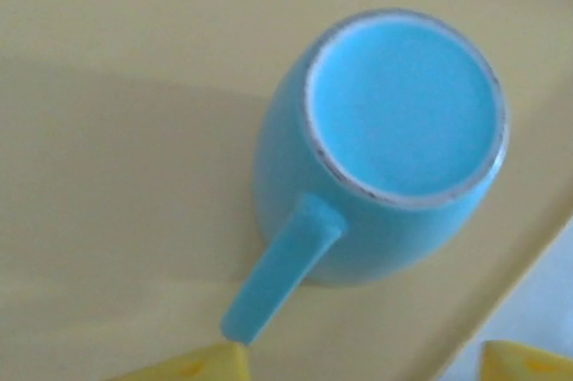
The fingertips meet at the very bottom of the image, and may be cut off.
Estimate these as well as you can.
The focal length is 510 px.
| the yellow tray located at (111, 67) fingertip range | 19.1 cm |
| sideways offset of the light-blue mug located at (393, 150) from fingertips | right: 0.8 cm |
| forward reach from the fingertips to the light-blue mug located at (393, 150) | 5.1 cm |
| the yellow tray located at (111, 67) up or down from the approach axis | up |
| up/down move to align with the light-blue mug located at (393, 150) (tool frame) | up: 2.3 cm |
